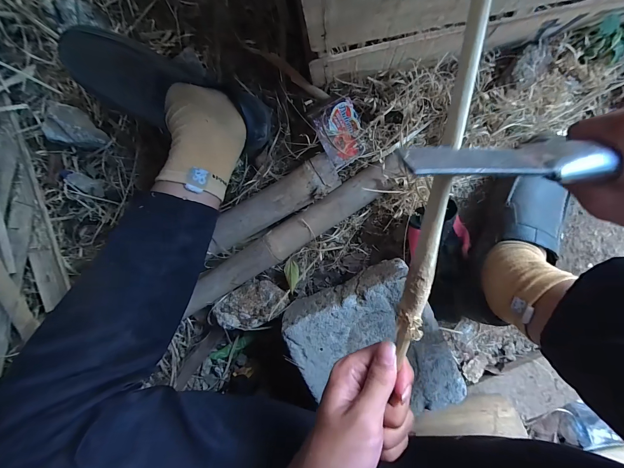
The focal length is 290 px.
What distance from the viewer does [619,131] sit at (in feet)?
0.61

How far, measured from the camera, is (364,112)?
0.41 metres

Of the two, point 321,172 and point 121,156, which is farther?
point 121,156

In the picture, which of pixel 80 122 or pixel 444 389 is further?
pixel 80 122

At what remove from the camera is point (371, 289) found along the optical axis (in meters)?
0.37

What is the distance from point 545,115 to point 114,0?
0.64 metres

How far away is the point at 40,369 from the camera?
281 millimetres

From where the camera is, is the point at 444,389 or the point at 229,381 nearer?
the point at 444,389

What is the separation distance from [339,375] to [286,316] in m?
0.19

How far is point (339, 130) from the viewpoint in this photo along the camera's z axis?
417 millimetres

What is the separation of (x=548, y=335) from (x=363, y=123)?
0.33 metres

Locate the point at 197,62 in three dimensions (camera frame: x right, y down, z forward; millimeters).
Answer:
(-174, -261, 438)

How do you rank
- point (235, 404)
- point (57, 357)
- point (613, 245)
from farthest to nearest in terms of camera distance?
point (613, 245) → point (235, 404) → point (57, 357)

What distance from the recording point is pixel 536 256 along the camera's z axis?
34.7cm

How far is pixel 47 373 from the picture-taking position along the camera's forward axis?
0.28m

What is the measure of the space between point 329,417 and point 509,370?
394 millimetres

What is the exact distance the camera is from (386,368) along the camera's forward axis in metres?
0.22

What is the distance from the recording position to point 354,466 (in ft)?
0.63

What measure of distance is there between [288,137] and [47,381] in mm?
407

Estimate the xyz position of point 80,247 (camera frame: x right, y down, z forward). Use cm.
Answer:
(-36.5, 2.1, 45.5)

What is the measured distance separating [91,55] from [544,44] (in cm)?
56.5

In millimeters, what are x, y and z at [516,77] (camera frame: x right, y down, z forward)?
(258, -197, 363)

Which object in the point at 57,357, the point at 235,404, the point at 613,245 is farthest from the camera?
the point at 613,245
